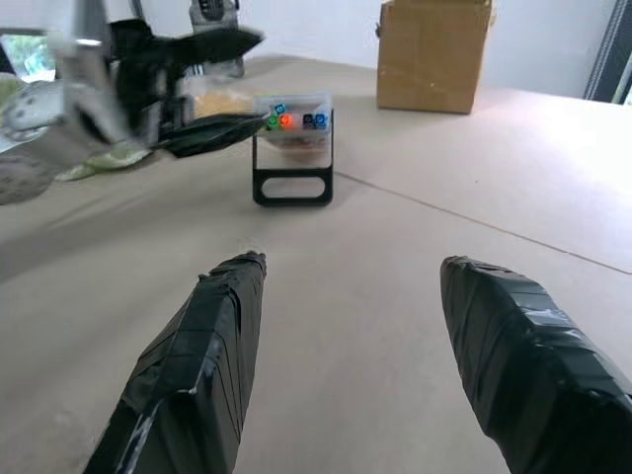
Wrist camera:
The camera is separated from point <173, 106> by 296 millimetres.
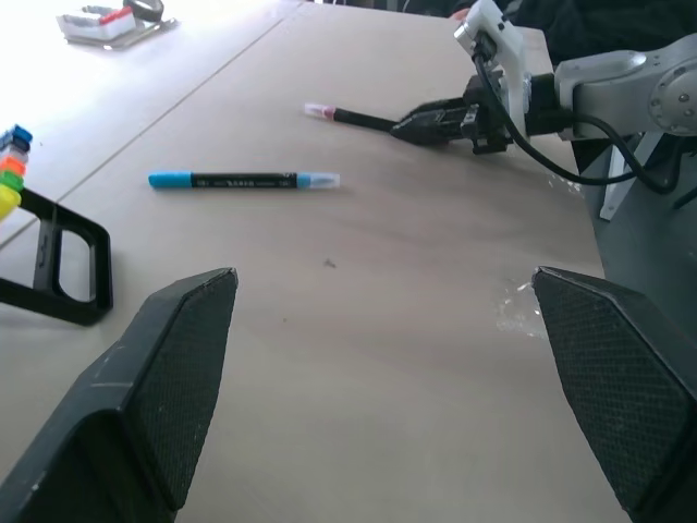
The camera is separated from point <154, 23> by 570 millimetres.
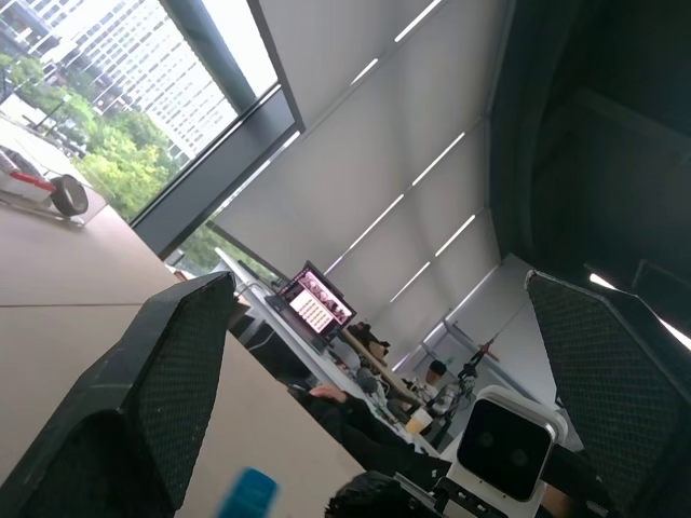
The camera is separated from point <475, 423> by 219 millimetres.
